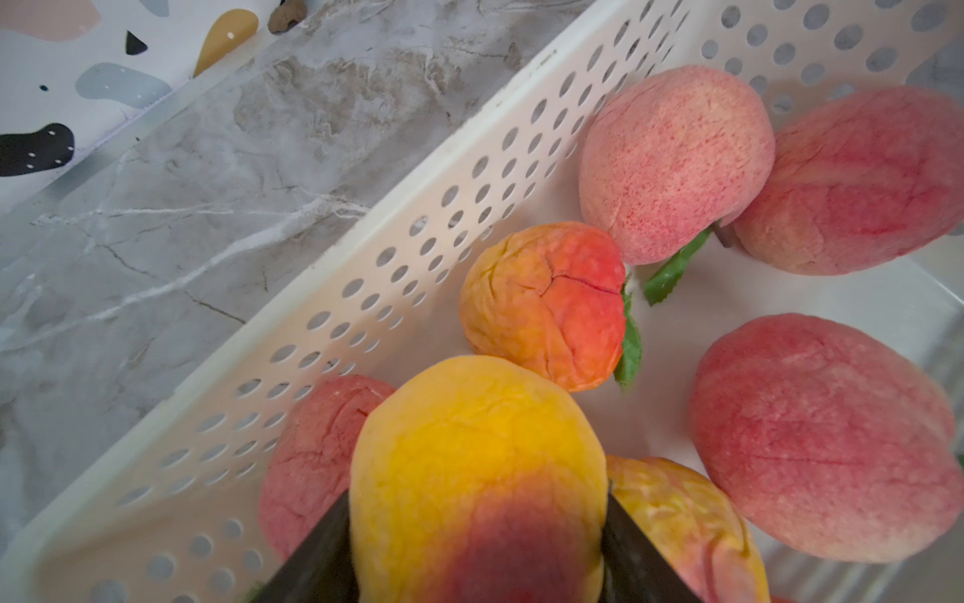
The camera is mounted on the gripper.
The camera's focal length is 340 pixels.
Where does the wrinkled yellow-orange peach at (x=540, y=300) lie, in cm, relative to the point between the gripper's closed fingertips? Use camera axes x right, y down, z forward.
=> [2.2, -5.5, 2.0]
